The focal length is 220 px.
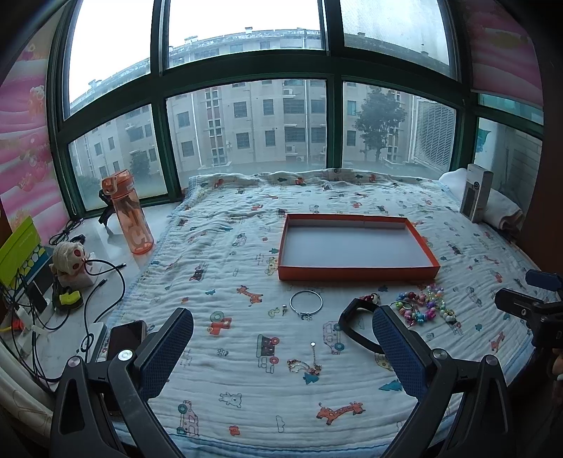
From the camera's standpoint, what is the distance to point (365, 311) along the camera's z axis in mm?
303

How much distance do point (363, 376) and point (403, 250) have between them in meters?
0.299

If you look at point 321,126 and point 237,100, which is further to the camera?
point 321,126

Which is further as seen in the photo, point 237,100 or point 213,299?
point 237,100

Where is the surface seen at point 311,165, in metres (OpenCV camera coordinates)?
(0.109, -0.296, 0.762)

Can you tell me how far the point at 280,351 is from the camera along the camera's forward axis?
0.258 m

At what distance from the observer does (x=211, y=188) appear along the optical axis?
2.333ft

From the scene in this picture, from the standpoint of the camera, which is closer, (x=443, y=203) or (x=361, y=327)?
(x=361, y=327)

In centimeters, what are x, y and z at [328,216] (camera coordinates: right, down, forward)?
(11.1, -6.8, 50.5)

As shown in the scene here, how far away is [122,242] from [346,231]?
0.653m

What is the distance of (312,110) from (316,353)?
0.726 metres

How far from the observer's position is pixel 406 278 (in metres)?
0.345

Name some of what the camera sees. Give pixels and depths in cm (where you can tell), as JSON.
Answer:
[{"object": "black wristband", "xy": [355, 329], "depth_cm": 27.7}, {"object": "orange water bottle", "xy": [128, 211]}, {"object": "phone", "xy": [125, 336], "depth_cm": 26.0}, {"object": "empty orange tray", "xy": [359, 273], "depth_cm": 34.6}, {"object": "green box", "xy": [19, 247]}, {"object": "thin chain", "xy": [300, 364]}]

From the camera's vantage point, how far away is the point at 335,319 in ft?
0.970

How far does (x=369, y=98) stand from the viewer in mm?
608

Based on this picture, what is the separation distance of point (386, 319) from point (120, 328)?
38.9 cm

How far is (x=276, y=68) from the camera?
1.703 ft

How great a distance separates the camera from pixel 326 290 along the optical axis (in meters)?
0.346
